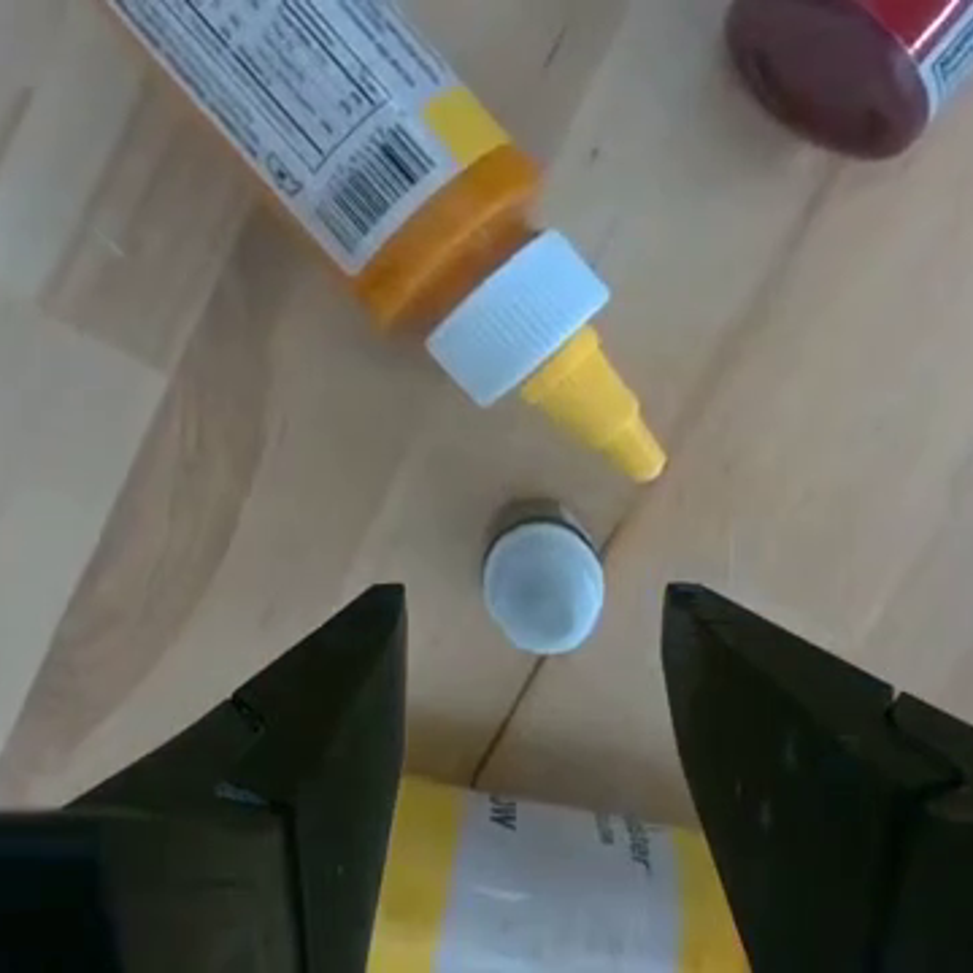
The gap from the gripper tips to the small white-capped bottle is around 13mm.
